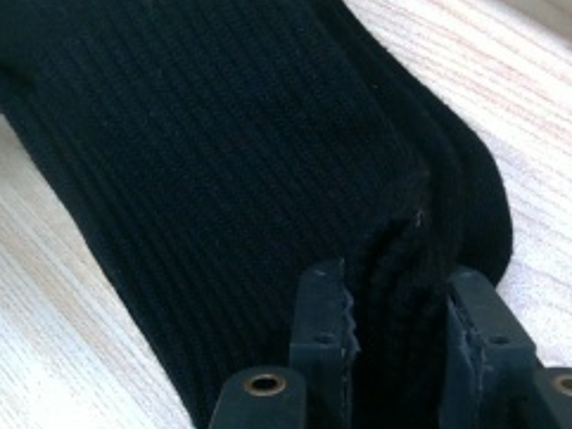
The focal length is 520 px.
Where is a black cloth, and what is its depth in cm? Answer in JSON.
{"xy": [248, 152], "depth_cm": 10.5}
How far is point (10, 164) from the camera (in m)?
0.158
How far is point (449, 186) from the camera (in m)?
0.100
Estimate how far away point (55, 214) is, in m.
0.151
